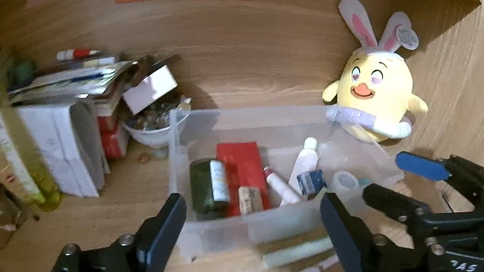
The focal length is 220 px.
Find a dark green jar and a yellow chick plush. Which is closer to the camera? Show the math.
Dark green jar: pixel (204, 187), depth ≈ 20.8 cm
Yellow chick plush: pixel (377, 95), depth ≈ 31.6 cm
Comparison: 20.8 < 31.6
Answer: dark green jar
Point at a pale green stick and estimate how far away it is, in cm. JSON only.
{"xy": [296, 252], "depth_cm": 19.8}
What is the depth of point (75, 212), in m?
0.195
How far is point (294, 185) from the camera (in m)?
0.271
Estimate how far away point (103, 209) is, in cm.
21.1
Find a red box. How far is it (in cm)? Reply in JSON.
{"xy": [241, 172], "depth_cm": 26.3}
